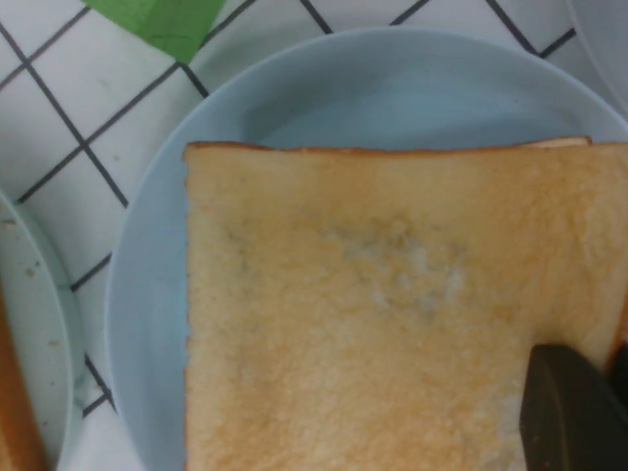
The surface at column 469, row 132 has a depth from the camera of twenty centimetres.
The surface at column 418, row 45 and the surface at column 231, row 36 sit about eight centimetres from each other.
Looking at the surface at column 543, row 440 and the surface at column 418, row 45, the camera sits closer to the surface at column 543, row 440.
The z-distance from the camera to the surface at column 231, row 36 is twenty-four centimetres.
